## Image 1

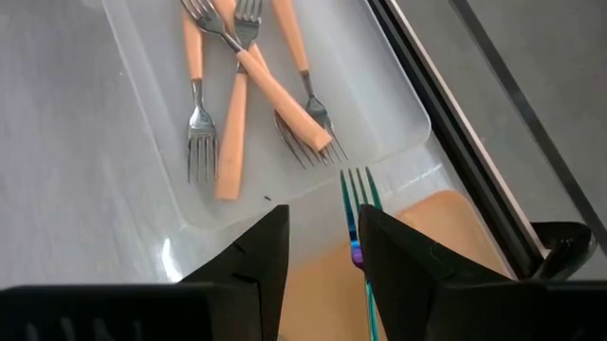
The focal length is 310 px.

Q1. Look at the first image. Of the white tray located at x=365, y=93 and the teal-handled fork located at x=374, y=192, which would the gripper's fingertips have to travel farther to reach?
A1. the white tray

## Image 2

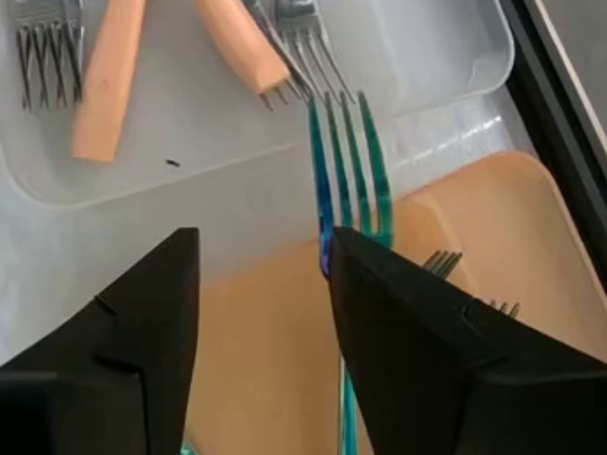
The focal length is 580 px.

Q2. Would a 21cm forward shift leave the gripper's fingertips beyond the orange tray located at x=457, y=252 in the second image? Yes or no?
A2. yes

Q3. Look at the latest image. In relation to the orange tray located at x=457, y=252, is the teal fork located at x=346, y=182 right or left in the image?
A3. left

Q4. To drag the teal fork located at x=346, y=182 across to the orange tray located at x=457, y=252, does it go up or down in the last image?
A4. down

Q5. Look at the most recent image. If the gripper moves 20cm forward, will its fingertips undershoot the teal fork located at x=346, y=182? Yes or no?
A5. no

